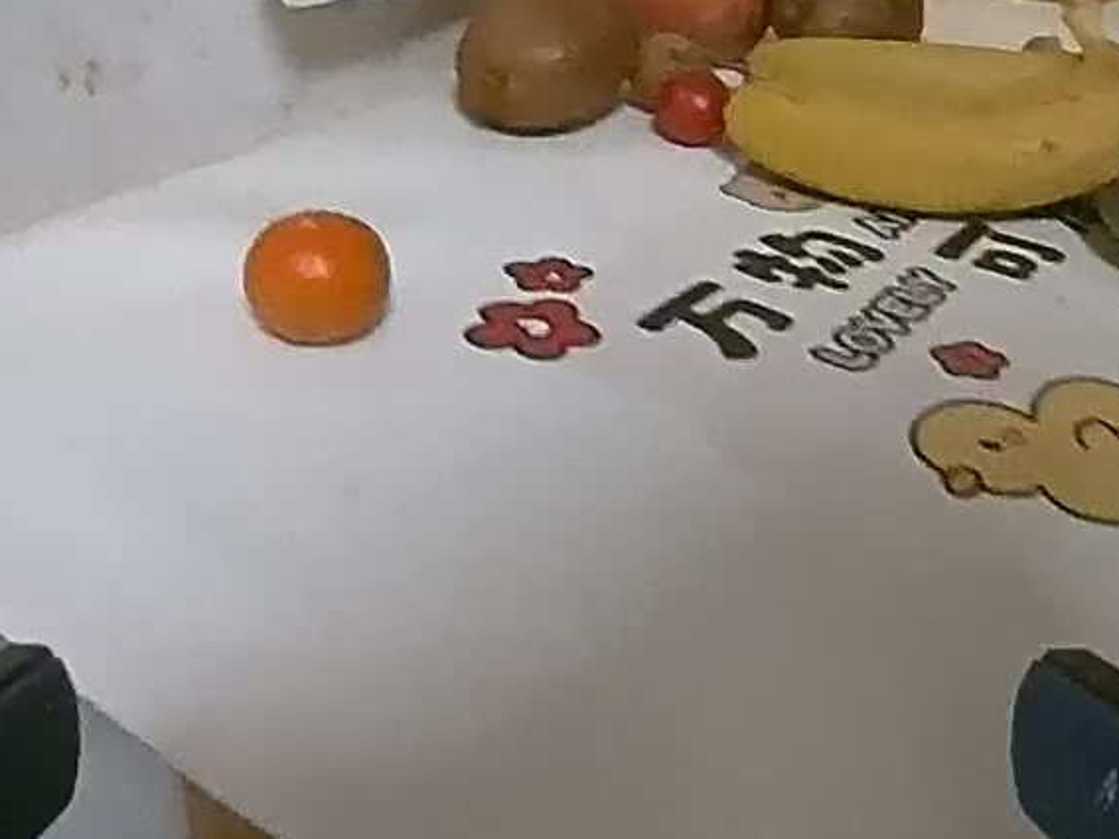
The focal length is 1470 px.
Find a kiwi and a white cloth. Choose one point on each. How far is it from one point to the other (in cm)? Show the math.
Kiwi: pixel (549, 44), depth ≈ 45.3 cm
White cloth: pixel (626, 660), depth ≈ 24.4 cm
Difference across the image ≈ 14.2 cm
Depth difference = 45.3 - 24.4 = 20.9 cm
Distance = √(difference across the image² + depth difference²) = √(14.2² + 20.9²) = 25.3 cm
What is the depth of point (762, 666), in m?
0.244
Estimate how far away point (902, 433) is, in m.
0.313
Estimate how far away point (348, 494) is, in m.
0.285
